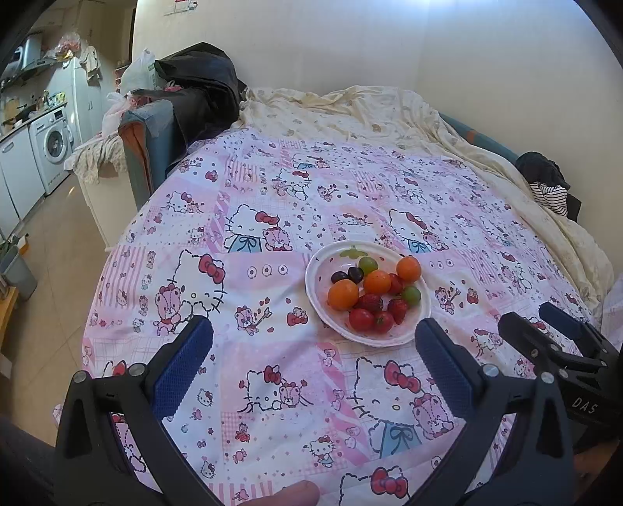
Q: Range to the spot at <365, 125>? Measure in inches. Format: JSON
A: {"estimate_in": 45.6}
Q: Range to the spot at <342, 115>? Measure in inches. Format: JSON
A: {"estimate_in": 48.0}
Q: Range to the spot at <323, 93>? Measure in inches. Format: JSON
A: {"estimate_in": 54.8}
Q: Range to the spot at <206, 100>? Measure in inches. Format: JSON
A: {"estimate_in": 32.2}
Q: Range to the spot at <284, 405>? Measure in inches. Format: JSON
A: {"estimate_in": 8.2}
